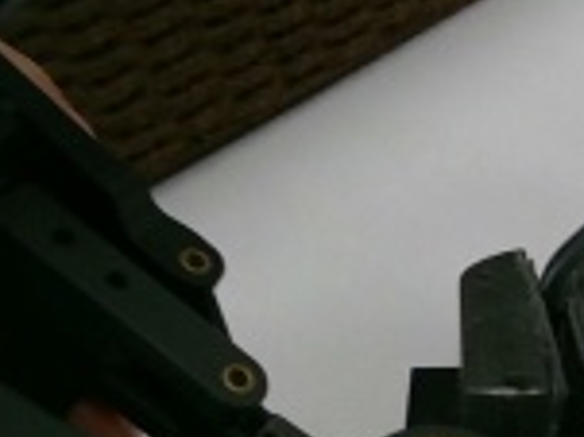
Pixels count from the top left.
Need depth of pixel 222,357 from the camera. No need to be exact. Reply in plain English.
It's about 5 inches away.
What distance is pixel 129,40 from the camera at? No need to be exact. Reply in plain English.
Approximately 14 inches.
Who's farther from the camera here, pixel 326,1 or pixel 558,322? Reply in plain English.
I'd go with pixel 326,1.
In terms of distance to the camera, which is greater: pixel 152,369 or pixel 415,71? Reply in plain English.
Pixel 415,71 is further away.
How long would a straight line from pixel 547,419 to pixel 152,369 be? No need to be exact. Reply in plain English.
3 inches
